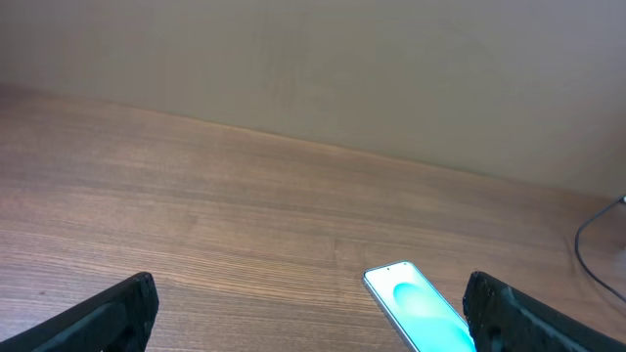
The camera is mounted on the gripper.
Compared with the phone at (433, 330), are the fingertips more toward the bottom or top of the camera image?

top

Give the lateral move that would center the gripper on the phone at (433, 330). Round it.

right 11 cm

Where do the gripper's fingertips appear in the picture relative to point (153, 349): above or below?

above

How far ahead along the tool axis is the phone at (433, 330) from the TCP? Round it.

about 13 cm

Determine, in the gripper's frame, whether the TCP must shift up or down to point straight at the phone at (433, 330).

down

